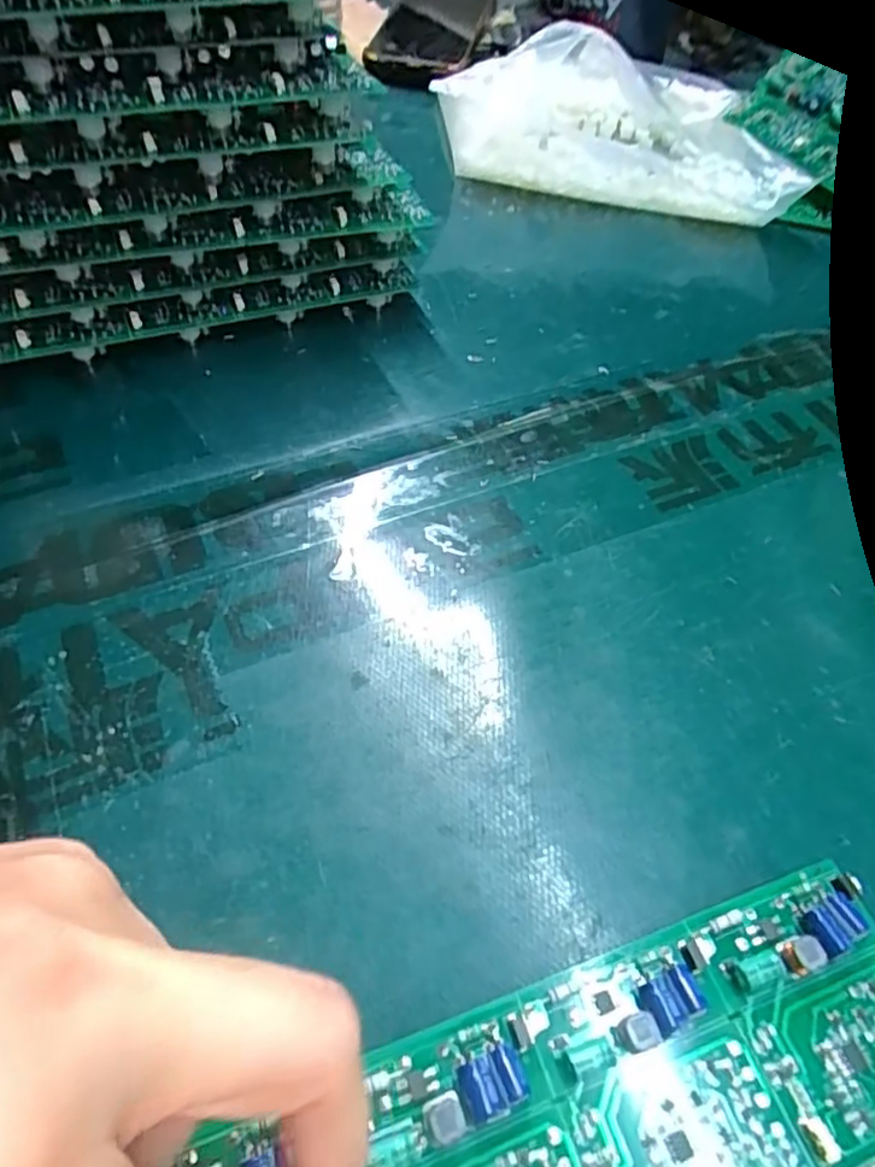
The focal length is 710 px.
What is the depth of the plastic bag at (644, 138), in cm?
45.9
